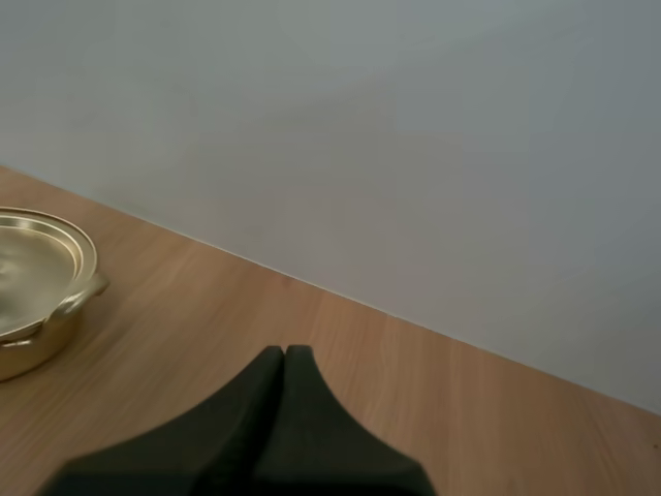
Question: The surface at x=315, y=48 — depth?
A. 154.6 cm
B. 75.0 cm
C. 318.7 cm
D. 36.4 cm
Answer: D

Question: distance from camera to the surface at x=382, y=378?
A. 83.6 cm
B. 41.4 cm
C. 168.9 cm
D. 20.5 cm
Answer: B

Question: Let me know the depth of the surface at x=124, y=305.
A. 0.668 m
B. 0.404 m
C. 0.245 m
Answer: B

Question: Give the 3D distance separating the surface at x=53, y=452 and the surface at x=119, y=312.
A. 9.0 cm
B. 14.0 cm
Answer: B

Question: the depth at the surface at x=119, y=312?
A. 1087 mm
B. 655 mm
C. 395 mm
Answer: C

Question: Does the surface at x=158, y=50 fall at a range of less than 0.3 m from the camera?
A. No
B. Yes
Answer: A

